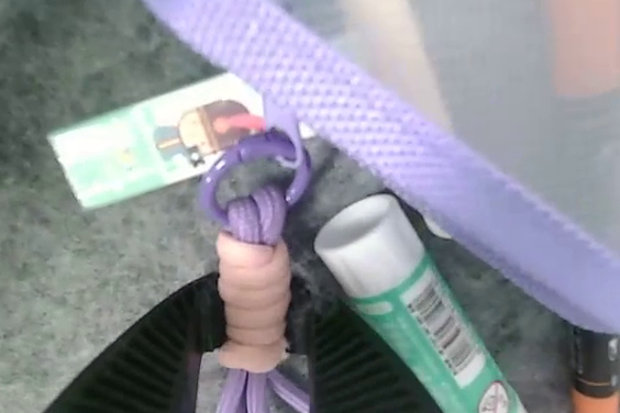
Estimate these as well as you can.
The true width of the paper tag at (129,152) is 0.016 m.
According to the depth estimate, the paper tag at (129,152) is 0.093 m from the camera.
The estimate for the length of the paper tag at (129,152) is 0.040 m.
